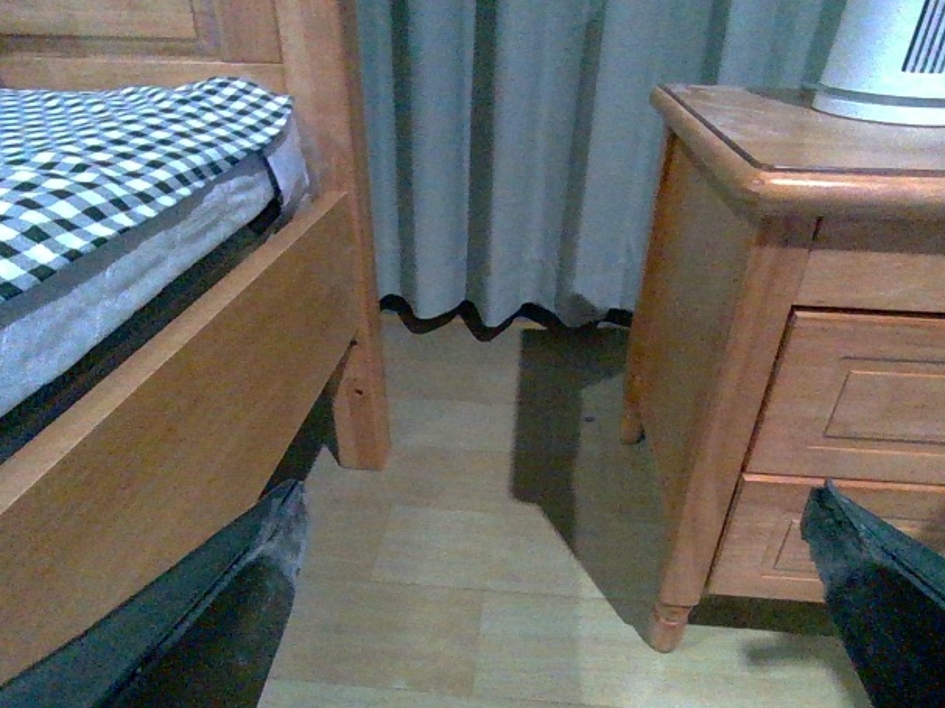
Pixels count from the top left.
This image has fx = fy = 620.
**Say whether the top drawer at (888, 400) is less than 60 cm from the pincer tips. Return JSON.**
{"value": true}

